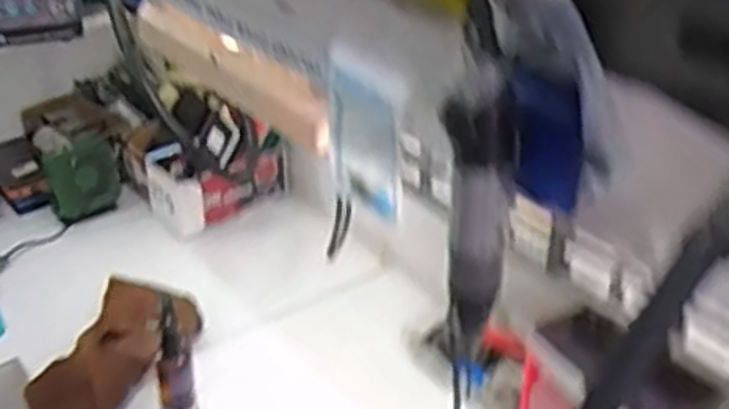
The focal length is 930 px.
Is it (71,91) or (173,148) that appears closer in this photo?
(173,148)

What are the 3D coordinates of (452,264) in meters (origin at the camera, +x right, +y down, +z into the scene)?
(0.048, 0.033, 0.538)

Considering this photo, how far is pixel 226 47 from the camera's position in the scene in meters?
0.800

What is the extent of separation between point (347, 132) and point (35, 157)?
33.42 inches

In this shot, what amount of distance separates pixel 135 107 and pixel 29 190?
0.198m

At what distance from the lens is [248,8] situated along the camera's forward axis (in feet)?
2.398

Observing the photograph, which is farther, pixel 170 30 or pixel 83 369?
pixel 83 369

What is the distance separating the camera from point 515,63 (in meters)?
0.490

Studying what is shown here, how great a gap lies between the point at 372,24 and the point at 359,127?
0.081 m

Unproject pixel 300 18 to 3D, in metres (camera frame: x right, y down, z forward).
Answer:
(-0.048, -0.136, 0.674)

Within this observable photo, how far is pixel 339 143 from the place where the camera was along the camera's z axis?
67.0 cm

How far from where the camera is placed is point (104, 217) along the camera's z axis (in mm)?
1305

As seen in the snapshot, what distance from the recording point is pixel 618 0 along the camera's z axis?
1.433 feet

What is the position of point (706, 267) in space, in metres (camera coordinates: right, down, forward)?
(0.118, 0.022, 0.347)

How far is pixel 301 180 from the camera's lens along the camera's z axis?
4.267 feet

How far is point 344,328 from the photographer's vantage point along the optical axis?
122.7 centimetres

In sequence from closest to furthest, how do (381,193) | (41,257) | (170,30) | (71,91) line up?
(381,193), (170,30), (41,257), (71,91)

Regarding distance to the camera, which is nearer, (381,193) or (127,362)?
(381,193)

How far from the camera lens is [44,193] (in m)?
1.284

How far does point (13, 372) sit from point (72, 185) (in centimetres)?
29.9

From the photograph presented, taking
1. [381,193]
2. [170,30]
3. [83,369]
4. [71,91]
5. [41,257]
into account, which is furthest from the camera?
[71,91]

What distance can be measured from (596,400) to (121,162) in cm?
112.9

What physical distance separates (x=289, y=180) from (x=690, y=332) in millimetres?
672
